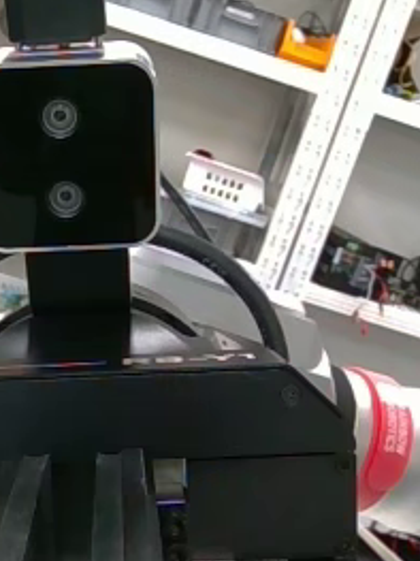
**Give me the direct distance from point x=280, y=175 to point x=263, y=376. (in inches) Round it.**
approximately 91 in

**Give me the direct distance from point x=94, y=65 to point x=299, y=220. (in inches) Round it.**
approximately 88 in

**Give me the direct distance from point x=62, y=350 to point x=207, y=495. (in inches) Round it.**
approximately 2 in

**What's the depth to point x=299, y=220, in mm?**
approximately 2403 mm

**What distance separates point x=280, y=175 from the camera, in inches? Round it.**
approximately 97 in

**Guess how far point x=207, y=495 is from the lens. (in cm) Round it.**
approximately 17 cm

